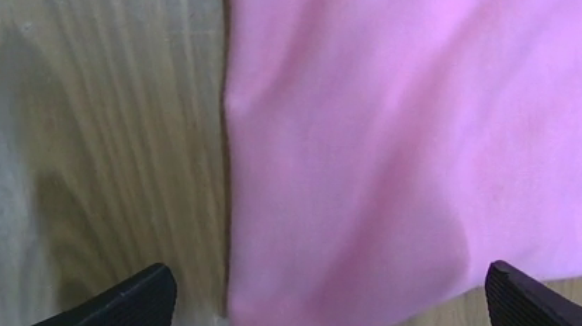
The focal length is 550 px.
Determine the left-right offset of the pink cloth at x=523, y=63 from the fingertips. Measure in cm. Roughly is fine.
6 cm to the right, more or less.
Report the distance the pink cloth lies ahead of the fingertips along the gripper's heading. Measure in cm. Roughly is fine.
That'd be 6 cm.
